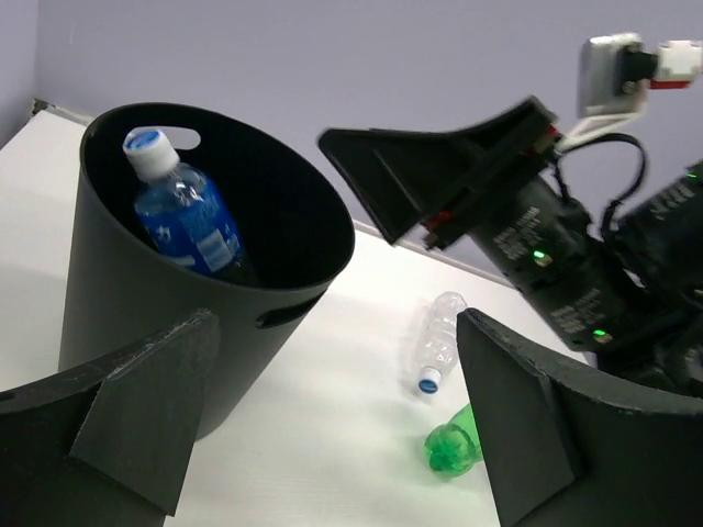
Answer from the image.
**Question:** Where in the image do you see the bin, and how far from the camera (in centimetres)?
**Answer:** (132, 296), 25.1 centimetres

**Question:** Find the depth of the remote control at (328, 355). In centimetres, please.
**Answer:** This image doesn't seem to have a remote control in it.

